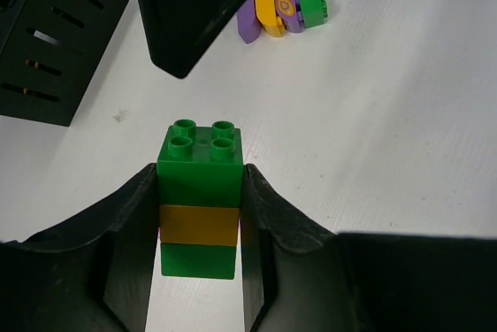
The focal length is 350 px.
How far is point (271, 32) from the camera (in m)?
0.358
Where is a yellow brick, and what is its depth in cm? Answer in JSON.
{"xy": [185, 224], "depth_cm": 13.6}
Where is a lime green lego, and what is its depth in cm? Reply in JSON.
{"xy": [201, 158], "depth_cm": 12.5}
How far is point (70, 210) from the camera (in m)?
0.438
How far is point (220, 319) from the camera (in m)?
0.356
